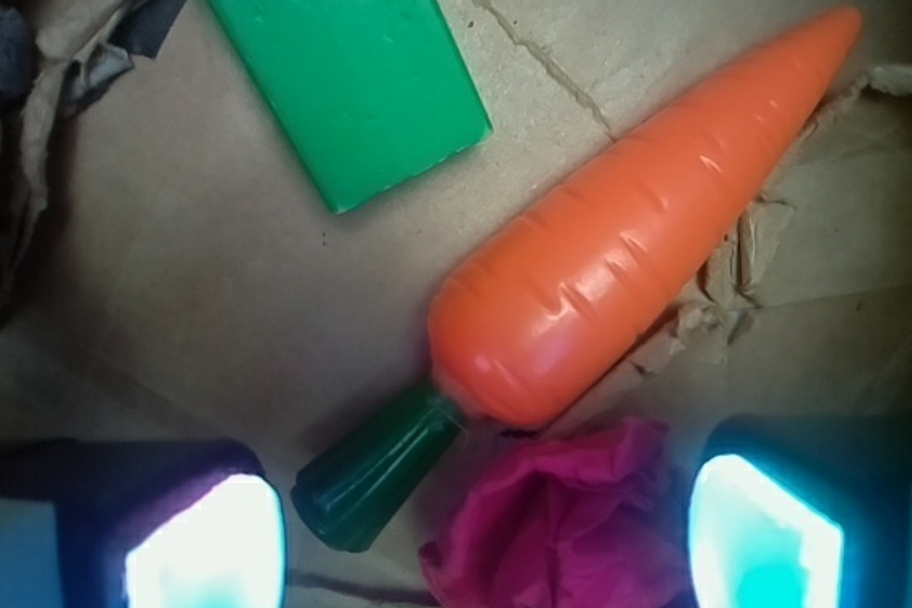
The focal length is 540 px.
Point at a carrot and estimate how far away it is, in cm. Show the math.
Location: (560, 292)
Edge pixels: (605, 152), (704, 260)
Span in the image = sqrt((704 - 605)**2 + (260 - 152)**2) = 147 px
True span ~ 2.4 cm
Distance from the camera = focal length * true span / span in the image = 540 * 2.4 / 147 = 8.8 cm
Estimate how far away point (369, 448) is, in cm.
9.2
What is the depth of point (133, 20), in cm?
8.3
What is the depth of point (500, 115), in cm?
9.6
